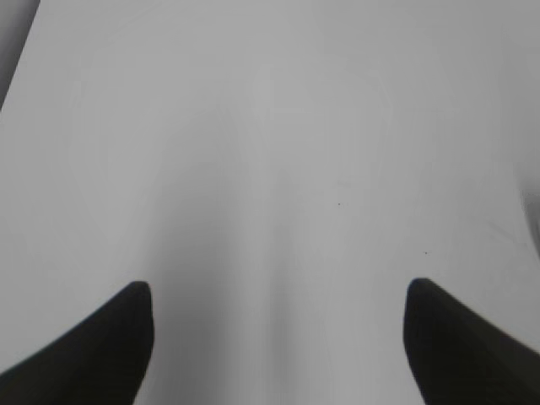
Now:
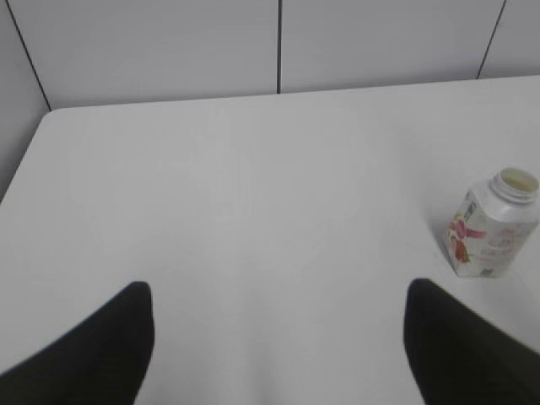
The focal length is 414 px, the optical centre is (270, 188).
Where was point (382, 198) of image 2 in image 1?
[456, 145]
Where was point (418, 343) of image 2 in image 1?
on the gripper
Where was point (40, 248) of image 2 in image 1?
[43, 182]
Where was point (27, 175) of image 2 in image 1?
[26, 78]
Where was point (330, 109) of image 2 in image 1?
out of view
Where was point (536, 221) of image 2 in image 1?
out of view
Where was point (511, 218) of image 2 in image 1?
out of view
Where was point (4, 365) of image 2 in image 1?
[10, 329]
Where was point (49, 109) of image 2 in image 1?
out of view
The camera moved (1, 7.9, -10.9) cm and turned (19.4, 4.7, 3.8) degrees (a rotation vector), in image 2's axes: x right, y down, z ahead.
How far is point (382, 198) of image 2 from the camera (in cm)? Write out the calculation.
Same point in image 1: (456, 145)
Lens distortion: small
With the camera's turn undone = (456, 145) rotated by (-19.4, -4.7, -3.8) degrees = (421, 275)
Shift in y = 275 - 198 = 77 px
Pixels from centre = 275 - 188 = 87 px
Depth = (focal length * move down - pixels from centre * move ahead) / shift = (414 * 7.9 - 87 * (-10.9)) / 77 = (3270.6 - (-948.3)) / 77 = 4218.9 / 77 = 54.8 cm
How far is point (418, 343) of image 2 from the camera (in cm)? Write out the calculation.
Same point in image 1: it moves with the camera, so can't triangulate
Estimated depth: about 10.9 cm
